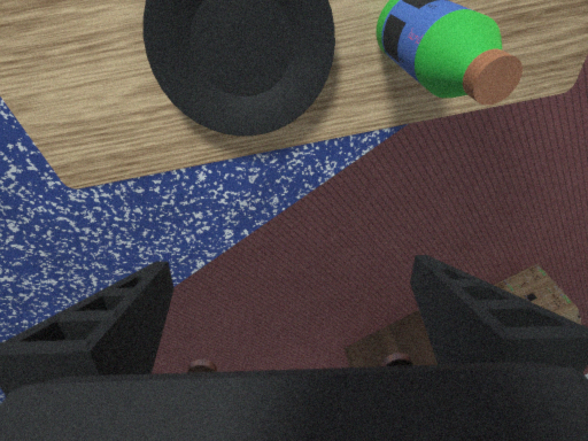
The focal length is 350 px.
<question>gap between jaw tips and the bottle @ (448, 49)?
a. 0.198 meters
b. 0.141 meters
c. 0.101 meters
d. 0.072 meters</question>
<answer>a.</answer>
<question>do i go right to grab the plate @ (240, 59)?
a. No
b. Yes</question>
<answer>a.</answer>
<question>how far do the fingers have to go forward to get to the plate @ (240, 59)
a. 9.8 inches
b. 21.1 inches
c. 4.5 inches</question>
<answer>a.</answer>
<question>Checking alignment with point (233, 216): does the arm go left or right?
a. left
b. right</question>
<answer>a.</answer>
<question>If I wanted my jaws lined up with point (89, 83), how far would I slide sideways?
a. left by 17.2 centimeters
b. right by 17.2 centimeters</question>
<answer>a.</answer>
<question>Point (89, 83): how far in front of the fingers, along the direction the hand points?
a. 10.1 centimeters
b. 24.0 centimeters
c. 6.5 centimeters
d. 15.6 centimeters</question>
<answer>b.</answer>
